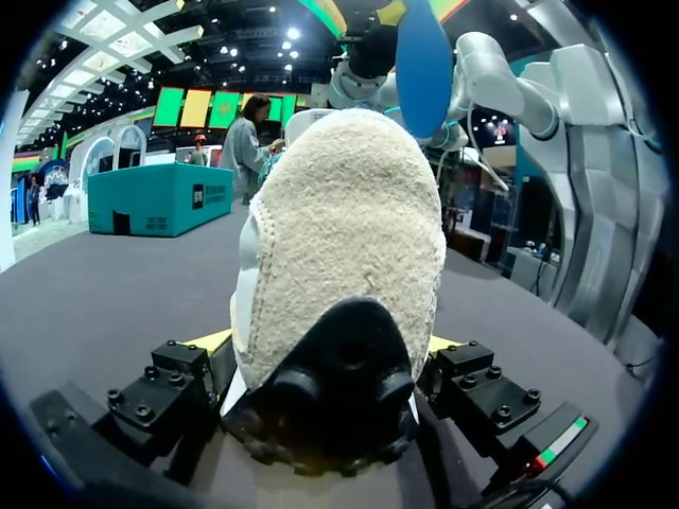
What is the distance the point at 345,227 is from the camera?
2.09 inches

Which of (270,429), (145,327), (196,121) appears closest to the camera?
(270,429)

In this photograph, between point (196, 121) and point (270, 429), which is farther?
point (196, 121)

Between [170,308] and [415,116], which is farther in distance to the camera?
[415,116]

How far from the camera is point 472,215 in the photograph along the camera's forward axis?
377.8cm

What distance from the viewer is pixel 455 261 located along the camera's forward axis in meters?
0.406

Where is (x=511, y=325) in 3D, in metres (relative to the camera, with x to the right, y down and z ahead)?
(0.192, 0.076, 0.175)

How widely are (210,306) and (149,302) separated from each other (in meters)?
0.064

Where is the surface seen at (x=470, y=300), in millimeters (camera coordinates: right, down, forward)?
(166, 56, 230)

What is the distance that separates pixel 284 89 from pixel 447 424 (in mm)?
6730

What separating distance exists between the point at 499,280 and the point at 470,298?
0.149 metres

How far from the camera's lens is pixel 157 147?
4.300 meters

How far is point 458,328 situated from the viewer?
173 mm

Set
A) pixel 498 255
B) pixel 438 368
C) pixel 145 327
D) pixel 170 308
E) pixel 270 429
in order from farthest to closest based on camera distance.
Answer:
pixel 498 255, pixel 170 308, pixel 145 327, pixel 438 368, pixel 270 429

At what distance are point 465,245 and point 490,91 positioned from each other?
124.85 inches

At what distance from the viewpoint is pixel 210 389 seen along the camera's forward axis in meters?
0.064

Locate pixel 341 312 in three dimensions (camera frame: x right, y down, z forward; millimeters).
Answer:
(2, 13, 51)

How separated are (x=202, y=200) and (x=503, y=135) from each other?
16.518 feet

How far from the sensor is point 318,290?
0.175ft

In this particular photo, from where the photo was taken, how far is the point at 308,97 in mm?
5001

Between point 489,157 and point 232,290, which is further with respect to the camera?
point 489,157

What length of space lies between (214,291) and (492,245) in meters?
2.711

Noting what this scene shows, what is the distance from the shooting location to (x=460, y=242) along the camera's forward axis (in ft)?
9.652
